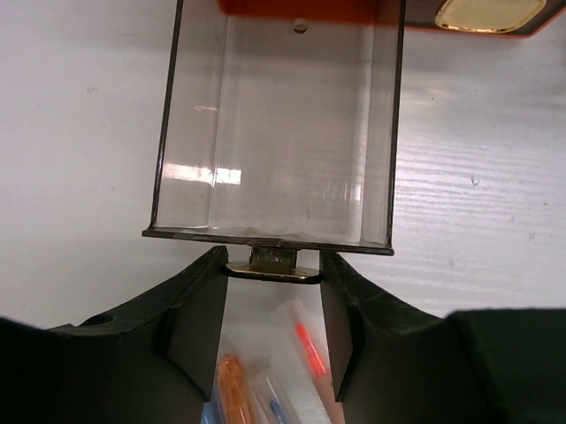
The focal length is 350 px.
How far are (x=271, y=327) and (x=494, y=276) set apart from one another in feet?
0.39

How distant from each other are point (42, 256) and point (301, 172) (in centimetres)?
14.4

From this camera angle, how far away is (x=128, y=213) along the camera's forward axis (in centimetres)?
18.2

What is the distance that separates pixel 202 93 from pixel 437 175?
0.13m

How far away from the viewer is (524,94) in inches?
7.16

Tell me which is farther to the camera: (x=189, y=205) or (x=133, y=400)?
(x=189, y=205)

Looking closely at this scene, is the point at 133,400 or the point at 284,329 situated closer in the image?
the point at 133,400

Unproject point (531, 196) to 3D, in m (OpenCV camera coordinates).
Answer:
(0.128, -0.011, 0.179)

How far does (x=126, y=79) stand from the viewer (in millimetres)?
185

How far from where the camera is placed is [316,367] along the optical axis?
17.2 cm

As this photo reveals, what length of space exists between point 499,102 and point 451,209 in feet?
0.21

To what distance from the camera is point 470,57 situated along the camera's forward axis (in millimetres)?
183

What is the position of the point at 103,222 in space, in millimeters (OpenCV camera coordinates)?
(-96, 3, 182)

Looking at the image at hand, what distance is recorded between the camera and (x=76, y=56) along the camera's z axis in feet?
0.61

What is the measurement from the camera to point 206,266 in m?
0.12

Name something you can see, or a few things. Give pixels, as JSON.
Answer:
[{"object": "clear drawer", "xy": [274, 132]}]

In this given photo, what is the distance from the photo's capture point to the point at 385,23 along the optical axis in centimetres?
17.4
